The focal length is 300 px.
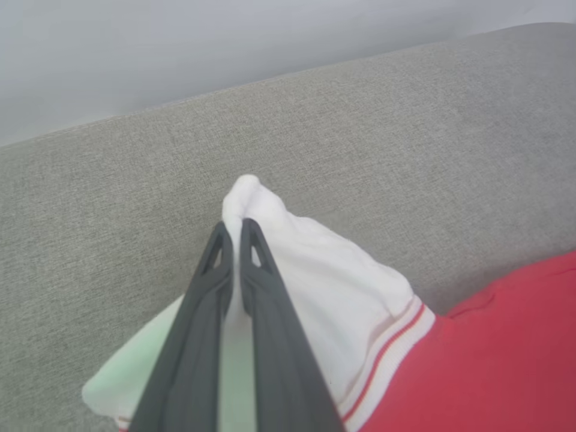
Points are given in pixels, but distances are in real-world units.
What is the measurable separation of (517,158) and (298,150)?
0.21 metres

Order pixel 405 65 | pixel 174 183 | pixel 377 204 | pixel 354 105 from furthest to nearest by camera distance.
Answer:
pixel 405 65 > pixel 354 105 > pixel 377 204 > pixel 174 183

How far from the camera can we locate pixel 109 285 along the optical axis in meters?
0.17

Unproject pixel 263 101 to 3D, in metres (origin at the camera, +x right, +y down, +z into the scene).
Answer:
(-0.021, -0.098, 0.247)

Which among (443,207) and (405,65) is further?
(405,65)

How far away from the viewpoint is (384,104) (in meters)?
0.27

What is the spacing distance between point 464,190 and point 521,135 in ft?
0.36

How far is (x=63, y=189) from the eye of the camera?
180mm

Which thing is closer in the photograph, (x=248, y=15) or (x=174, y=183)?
(x=174, y=183)

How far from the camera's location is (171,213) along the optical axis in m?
0.19

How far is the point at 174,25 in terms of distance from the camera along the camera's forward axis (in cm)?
30.1

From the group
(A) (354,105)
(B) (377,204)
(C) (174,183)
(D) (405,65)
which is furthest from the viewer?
(D) (405,65)

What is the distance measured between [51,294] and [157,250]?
0.07 meters

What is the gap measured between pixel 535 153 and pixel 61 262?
400mm

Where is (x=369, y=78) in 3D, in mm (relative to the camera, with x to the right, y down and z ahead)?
(78, -132, 286)

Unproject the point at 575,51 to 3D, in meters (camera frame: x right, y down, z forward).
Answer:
(0.378, -0.217, 0.399)

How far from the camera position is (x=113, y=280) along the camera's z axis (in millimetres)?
166

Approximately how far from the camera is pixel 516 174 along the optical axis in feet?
0.90

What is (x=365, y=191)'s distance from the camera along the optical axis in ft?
0.76

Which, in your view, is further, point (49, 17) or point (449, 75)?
point (449, 75)

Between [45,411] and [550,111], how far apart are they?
49.6 cm

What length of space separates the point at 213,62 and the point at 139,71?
0.09m

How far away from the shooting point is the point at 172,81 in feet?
1.20
